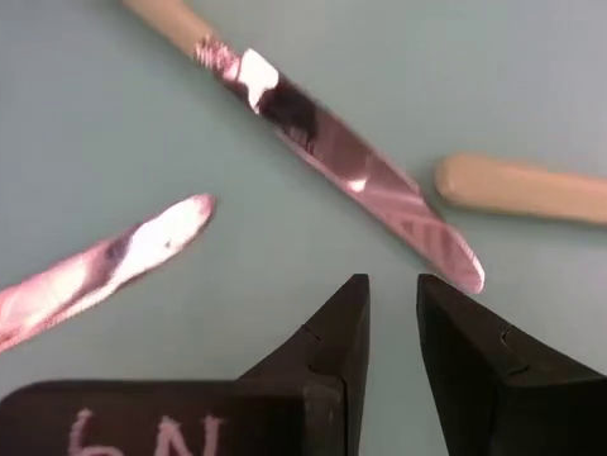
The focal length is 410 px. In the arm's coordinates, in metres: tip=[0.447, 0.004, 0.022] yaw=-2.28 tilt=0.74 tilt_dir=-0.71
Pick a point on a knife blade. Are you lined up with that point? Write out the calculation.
Knife blade: at (345, 160)
Spot straight below the gripper: (396, 308)
Offset right in the image ≈ -0.016 m
Offset up in the image ≈ 0.047 m
Image right, in the arm's axes = (cos(yaw), sin(yaw)) = (cos(-2.28), sin(-2.28)) = (-0.651, -0.759)
Image up, in the arm's axes = (-sin(yaw), cos(yaw)) = (0.759, -0.651)
Move = offset right × image right + offset up × image up = -0.016 × (-0.651, -0.759) + 0.047 × (0.759, -0.651) = (0.046, -0.018) m
Goal = tip + move = (0.447, 0.004) + (0.046, -0.018) = (0.493, -0.014) m
Distance to move = √(0.046² + (-0.018)²) = 0.049 m
Lined up (within 0.02 m)? 0.049 ≥ 0.02, so no
